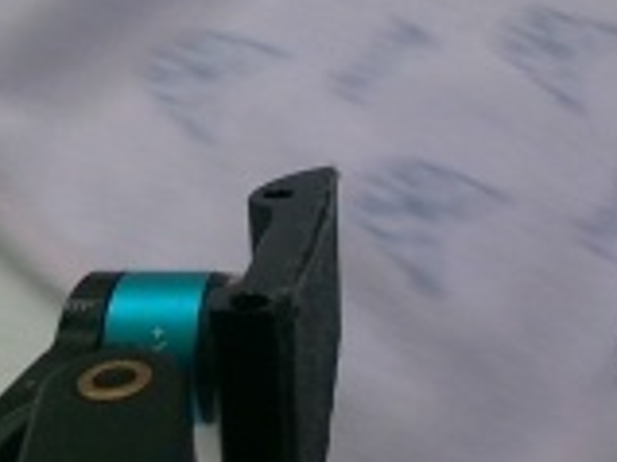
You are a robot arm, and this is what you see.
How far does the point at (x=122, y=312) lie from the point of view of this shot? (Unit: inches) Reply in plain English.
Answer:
The distance between the lens and the point at (x=122, y=312) is 3.3 in.
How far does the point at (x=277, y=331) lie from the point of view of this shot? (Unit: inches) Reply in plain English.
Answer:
The distance between the lens and the point at (x=277, y=331) is 3.0 in.
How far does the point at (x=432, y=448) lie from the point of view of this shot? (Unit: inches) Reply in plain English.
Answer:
The distance between the lens and the point at (x=432, y=448) is 5.7 in.
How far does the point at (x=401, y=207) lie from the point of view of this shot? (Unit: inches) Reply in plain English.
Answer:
The distance between the lens and the point at (x=401, y=207) is 6.7 in.
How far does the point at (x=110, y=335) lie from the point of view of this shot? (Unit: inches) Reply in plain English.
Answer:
The distance between the lens and the point at (x=110, y=335) is 3.3 in.
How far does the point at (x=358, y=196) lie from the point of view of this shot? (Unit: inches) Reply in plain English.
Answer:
The distance between the lens and the point at (x=358, y=196) is 6.8 in.
